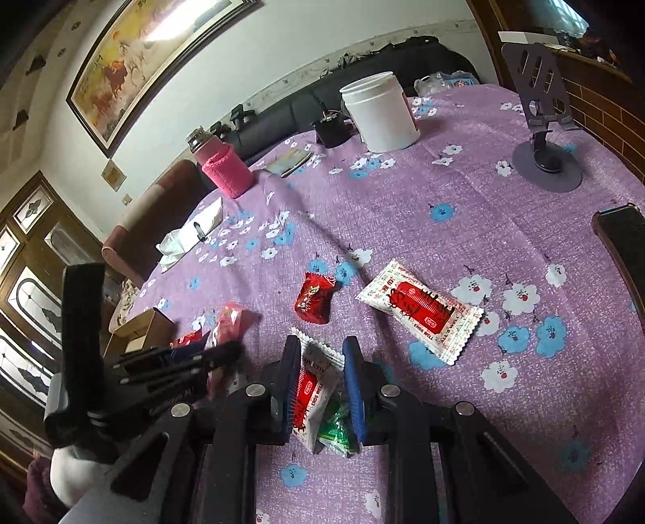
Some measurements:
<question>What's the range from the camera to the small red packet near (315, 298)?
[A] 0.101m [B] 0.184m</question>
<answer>B</answer>
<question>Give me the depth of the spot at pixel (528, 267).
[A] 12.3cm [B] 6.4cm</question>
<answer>A</answer>
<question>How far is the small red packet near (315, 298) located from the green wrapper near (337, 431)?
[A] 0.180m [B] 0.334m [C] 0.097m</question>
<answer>C</answer>
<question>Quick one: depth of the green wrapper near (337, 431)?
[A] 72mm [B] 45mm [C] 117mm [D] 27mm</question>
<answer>C</answer>
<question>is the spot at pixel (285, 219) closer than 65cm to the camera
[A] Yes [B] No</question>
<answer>A</answer>
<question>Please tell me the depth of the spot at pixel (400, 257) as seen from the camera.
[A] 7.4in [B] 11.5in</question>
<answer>A</answer>
